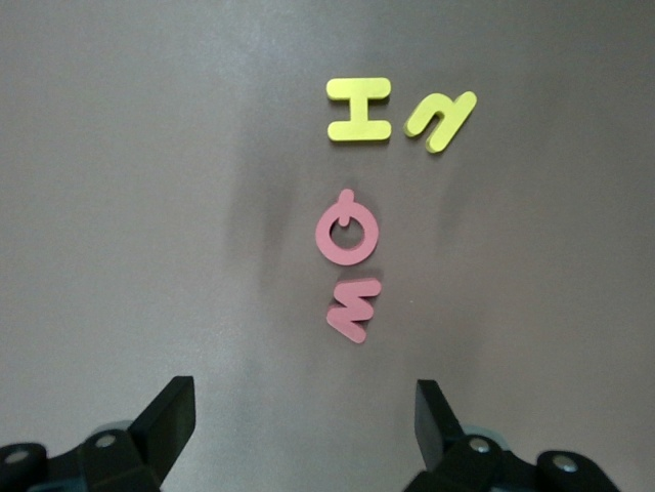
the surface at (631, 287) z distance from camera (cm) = 22.5
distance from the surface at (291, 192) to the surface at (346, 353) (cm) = 9.5
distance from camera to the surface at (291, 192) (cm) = 20.9
